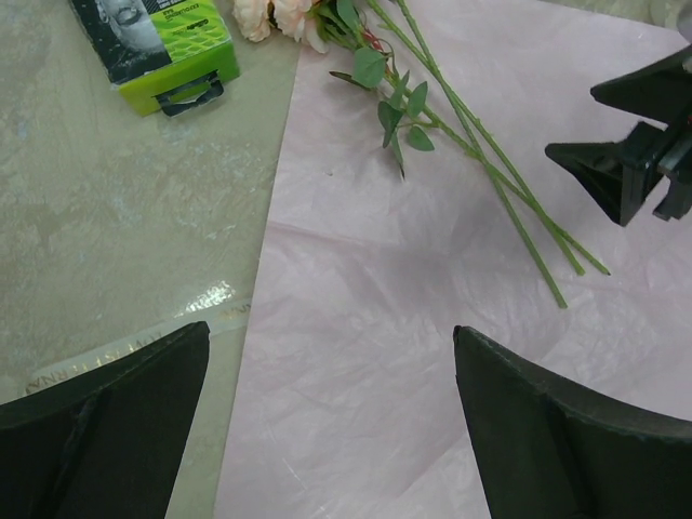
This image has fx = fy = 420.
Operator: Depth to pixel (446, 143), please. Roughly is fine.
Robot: 40 centimetres.
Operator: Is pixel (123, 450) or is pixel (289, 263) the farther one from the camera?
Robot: Pixel (289, 263).
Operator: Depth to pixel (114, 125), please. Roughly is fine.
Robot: 36 centimetres.
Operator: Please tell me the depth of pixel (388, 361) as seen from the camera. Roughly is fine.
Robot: 38 centimetres.
